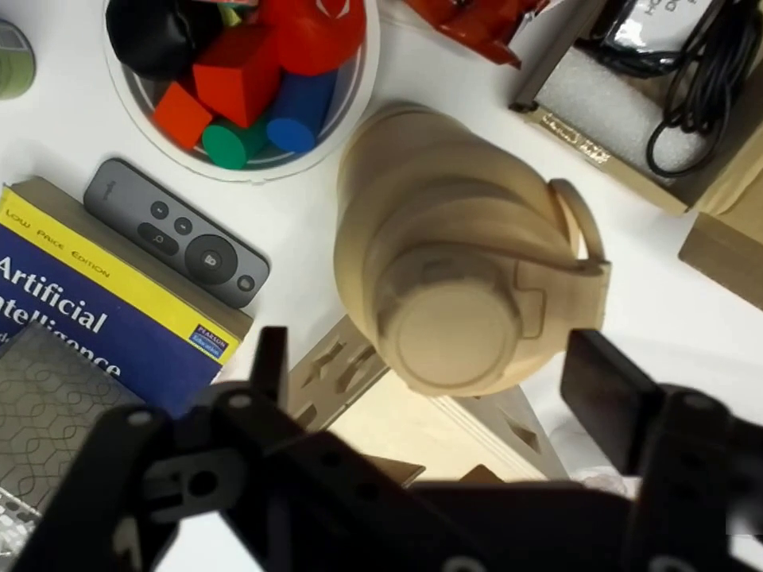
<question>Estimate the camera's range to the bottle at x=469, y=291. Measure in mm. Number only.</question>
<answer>159</answer>
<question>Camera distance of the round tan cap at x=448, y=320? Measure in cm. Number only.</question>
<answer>16</answer>
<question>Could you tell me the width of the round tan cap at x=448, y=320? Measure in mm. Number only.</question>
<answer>39</answer>
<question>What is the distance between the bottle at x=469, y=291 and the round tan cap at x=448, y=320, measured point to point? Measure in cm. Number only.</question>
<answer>1</answer>
